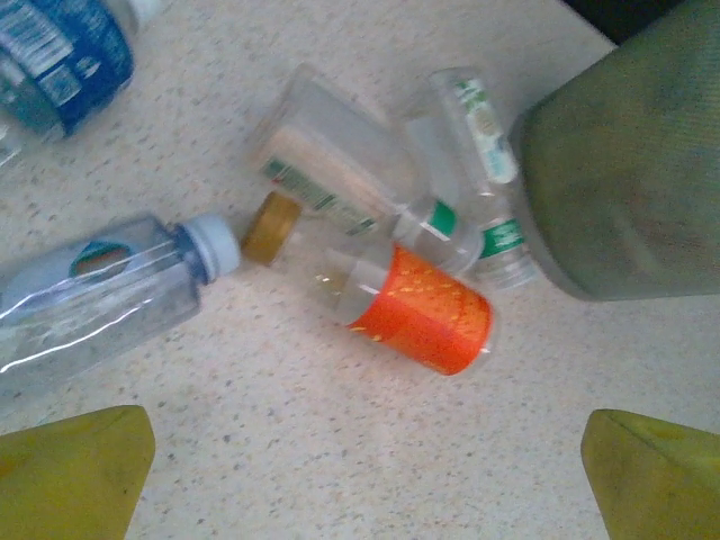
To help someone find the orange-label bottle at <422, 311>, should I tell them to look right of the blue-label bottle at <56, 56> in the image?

Yes

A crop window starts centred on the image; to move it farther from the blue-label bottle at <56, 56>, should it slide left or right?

Right

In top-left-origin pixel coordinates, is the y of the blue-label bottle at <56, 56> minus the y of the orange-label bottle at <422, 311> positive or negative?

Negative

